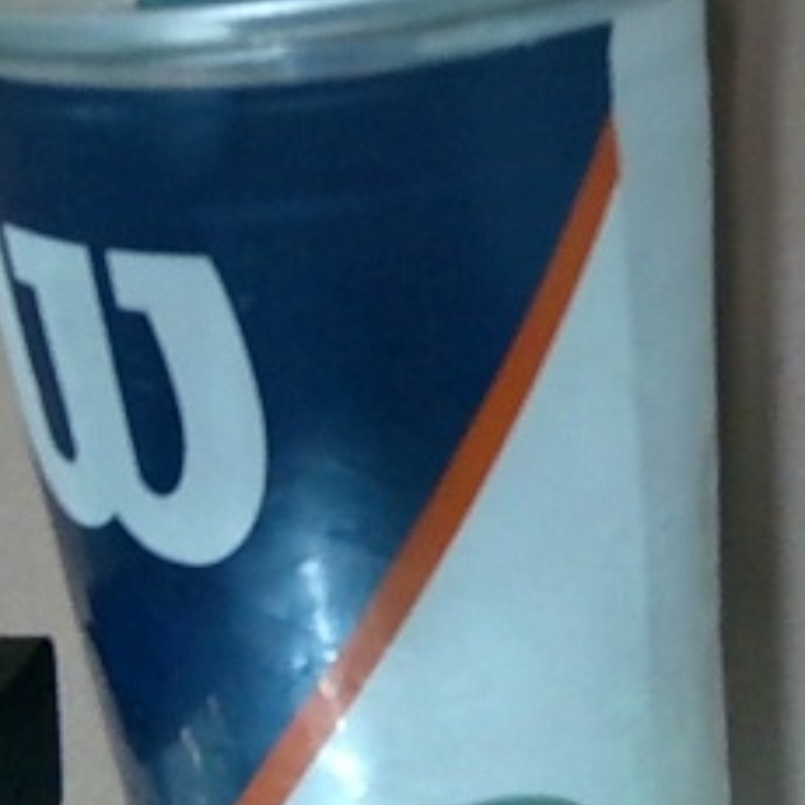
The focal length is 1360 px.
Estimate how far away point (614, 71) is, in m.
0.111
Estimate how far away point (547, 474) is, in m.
0.117
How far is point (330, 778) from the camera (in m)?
0.124
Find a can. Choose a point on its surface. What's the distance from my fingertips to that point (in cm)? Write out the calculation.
Where the fingertips would meet: at (457, 727), depth ≈ 16.4 cm
Can: at (334, 155), depth ≈ 10.2 cm
Ahead = object depth - fingertip depth = 10.2 - 16.4 = -6.2 cm
Right of the fingertips ≈ -0.5 cm
Down from the fingertips ≈ -6.7 cm
Distance = sqrt(ahead^2 + right^2 + down^2) = sqrt((-6.2)^2 + (-0.5)^2 + (-6.7)^2) = 9.1 cm
